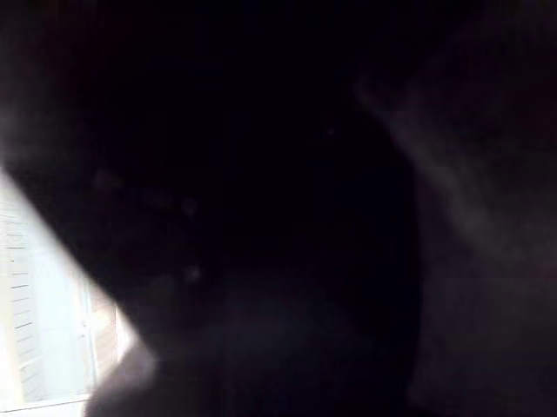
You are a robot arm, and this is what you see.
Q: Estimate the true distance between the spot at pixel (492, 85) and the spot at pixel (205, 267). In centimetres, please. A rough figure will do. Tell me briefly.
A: Roughly 6 centimetres in a straight line.
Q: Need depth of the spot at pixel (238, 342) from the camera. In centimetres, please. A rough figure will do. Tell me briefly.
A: Estimated at 5 centimetres.
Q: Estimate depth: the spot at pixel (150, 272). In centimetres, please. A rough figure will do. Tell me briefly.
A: Approximately 6 centimetres.
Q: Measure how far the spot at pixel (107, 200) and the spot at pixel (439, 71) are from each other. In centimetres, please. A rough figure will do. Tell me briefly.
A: Estimated: 7 centimetres.
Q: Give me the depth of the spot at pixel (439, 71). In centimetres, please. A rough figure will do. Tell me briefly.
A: 5 centimetres.
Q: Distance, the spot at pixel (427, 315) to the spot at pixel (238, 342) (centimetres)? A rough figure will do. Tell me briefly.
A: About 4 centimetres apart.
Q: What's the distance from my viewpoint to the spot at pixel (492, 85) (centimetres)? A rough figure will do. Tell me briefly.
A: The depth is 5 centimetres.
